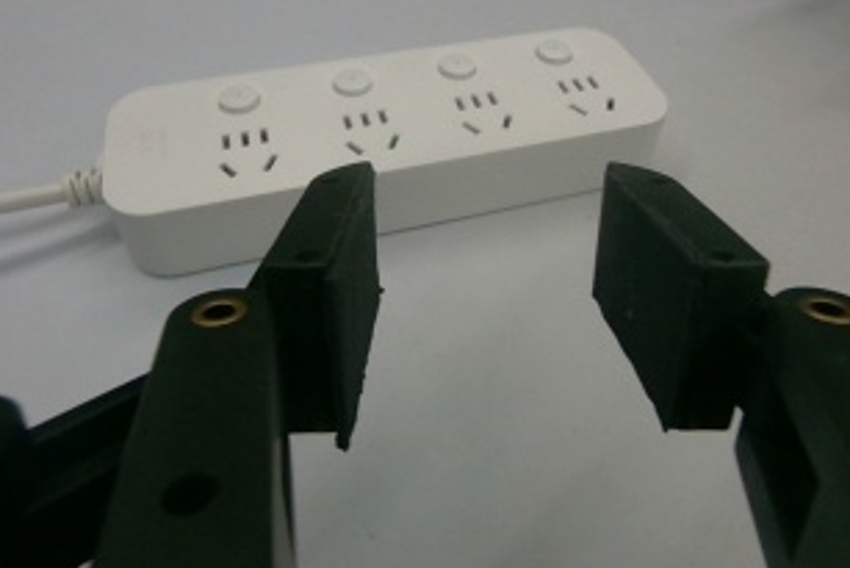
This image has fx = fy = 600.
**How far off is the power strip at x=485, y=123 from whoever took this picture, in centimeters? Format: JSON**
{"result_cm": 22}

